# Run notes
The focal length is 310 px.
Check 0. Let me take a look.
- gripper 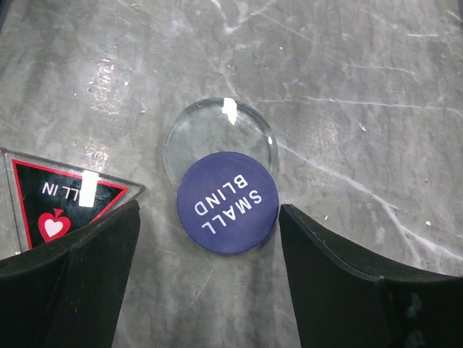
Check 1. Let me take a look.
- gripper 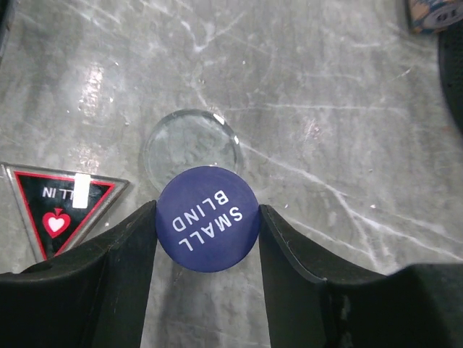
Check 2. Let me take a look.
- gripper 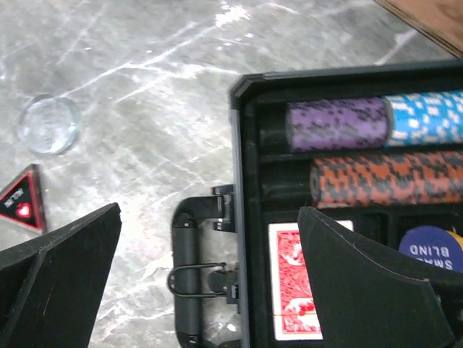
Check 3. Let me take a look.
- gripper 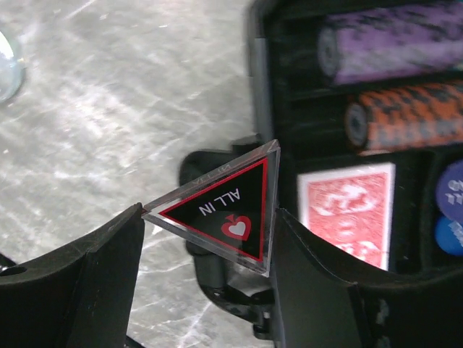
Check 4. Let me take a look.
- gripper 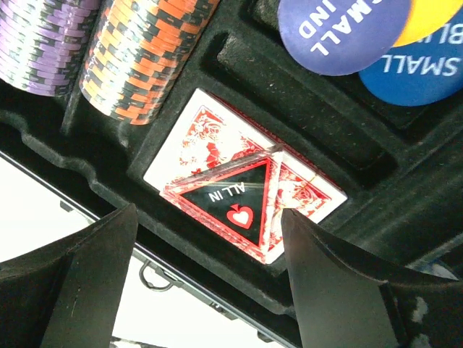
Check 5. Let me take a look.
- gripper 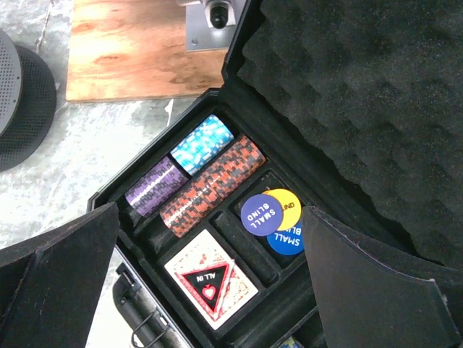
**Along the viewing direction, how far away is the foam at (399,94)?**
24.7 cm

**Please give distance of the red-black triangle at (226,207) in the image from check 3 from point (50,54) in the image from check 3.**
16.3 cm

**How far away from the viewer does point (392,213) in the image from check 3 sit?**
23.1 cm

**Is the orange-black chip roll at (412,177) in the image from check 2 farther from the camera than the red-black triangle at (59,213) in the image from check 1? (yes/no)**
yes

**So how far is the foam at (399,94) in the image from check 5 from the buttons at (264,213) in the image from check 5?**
18.2 cm

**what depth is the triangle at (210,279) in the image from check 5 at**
34.7 cm

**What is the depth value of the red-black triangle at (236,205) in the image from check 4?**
16.6 cm

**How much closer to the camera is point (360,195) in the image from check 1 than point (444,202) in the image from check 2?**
3.3 cm

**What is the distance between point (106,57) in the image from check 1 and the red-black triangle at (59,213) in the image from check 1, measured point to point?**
10.1 cm

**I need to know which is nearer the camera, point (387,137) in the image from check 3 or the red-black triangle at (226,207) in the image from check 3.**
the red-black triangle at (226,207) in the image from check 3

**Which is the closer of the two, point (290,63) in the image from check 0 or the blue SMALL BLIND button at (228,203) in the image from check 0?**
the blue SMALL BLIND button at (228,203) in the image from check 0

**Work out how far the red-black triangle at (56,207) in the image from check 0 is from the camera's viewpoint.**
14.3 cm

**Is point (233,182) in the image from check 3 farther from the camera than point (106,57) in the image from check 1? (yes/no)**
no

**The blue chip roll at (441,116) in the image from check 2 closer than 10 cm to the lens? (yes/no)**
no

